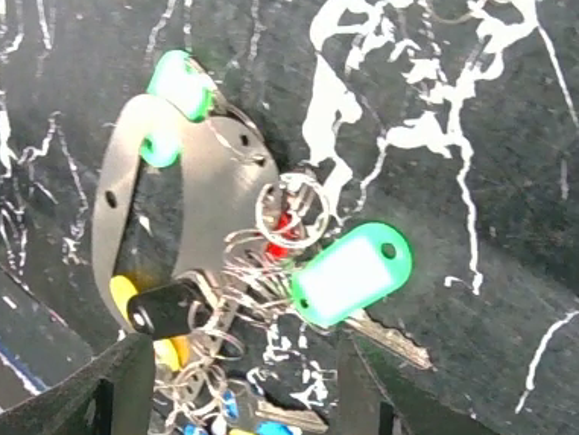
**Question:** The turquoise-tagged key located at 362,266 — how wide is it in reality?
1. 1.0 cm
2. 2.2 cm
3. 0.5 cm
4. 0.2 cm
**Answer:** 2

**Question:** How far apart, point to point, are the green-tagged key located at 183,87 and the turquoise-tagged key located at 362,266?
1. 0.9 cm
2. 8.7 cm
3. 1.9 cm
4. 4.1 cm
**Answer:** 2

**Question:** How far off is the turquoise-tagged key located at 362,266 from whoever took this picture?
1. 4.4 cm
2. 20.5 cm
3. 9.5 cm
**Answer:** 2

